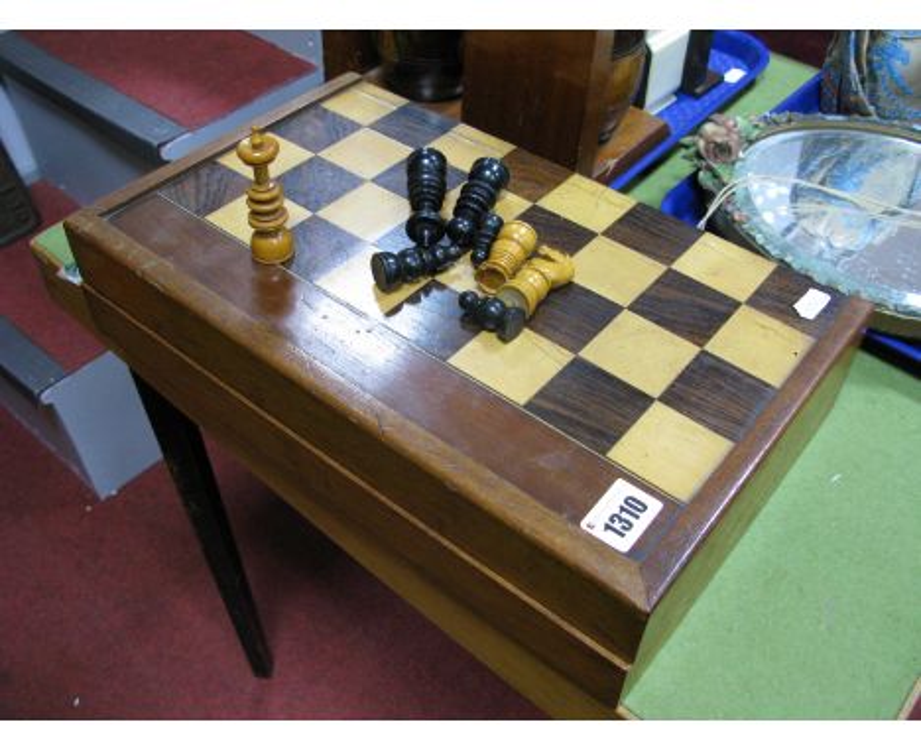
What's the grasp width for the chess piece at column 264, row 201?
~2.4 centimetres
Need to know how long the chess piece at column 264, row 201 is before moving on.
~8.7 centimetres
